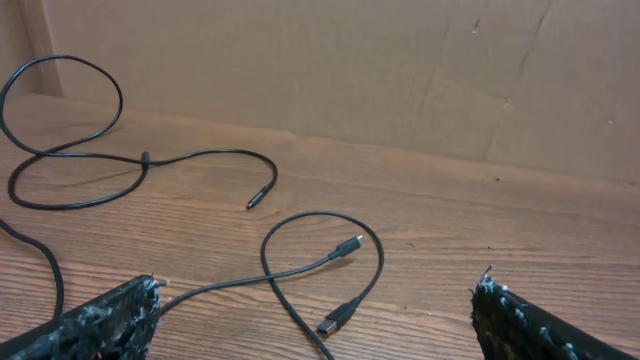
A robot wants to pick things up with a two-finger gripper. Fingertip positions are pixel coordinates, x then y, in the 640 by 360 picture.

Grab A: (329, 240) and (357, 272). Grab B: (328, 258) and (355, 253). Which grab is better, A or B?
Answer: A

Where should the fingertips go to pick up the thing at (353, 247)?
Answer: [[333, 246], [351, 266]]

